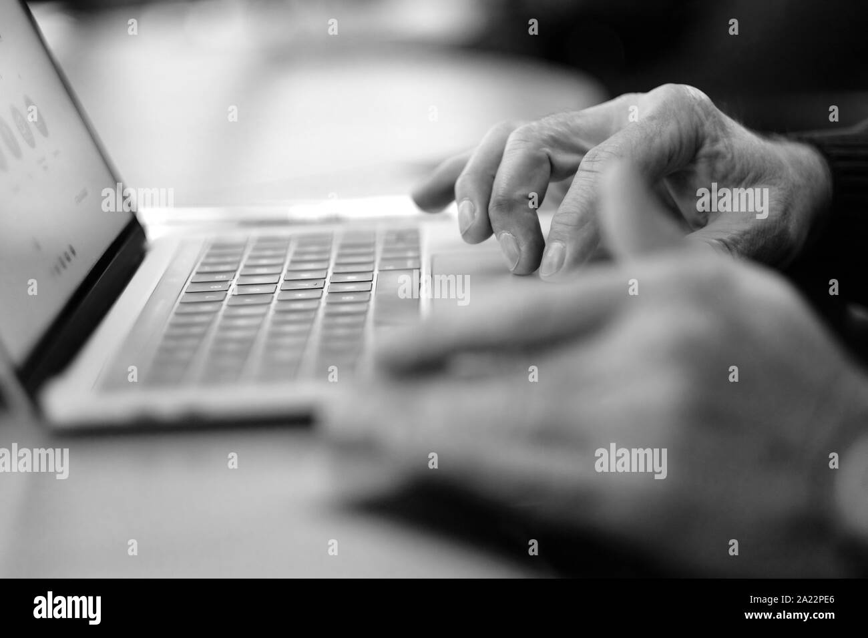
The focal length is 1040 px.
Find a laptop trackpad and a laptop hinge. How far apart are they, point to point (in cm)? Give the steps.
Laptop trackpad: pixel (473, 279), depth ≈ 54.1 cm
Laptop hinge: pixel (84, 309), depth ≈ 50.6 cm
Difference in the image plane ≈ 19.1 cm
Depth difference = 54.1 − 50.6 = 3.5 cm
Distance = √(difference in the image plane² + depth difference²) = √(19.1² + 3.5²) = 19.4 cm
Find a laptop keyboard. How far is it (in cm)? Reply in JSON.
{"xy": [281, 306], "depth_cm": 52.6}
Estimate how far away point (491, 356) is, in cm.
40.3
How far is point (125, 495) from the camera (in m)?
0.43
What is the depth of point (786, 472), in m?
0.40
